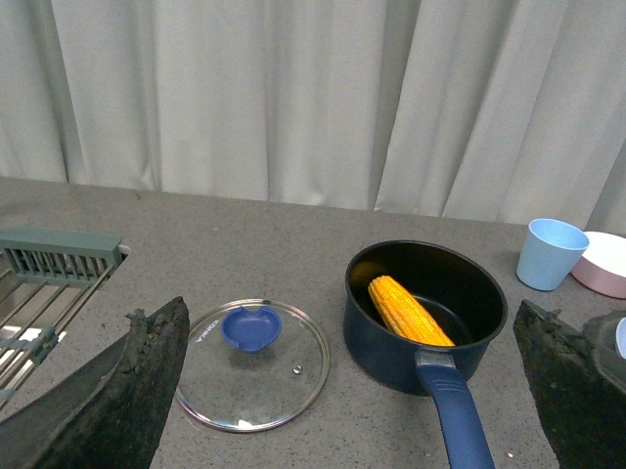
Point column 486, row 281 sits deeper in the scene than point column 567, row 364, by 35.8 cm.
Looking at point column 249, row 407 and point column 306, row 354, the one further back is point column 306, row 354.
In camera coordinates, point column 239, row 118 has a depth of 64.7 cm.
From where the picture was taken, point column 71, row 198 is about 70.5 cm away.
The photo places point column 475, row 356 at a depth of 37.0 cm.
The distance separating point column 567, row 364 and point column 239, row 118 is roughly 63.6 cm.
